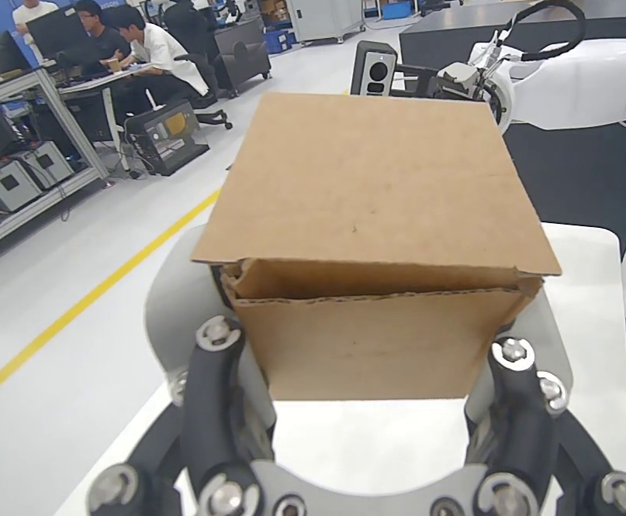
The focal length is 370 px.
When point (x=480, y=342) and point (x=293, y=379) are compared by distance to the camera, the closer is point (x=480, y=342).
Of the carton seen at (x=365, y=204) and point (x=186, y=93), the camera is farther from point (x=186, y=93).
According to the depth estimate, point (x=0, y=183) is 8.7 feet from the camera.
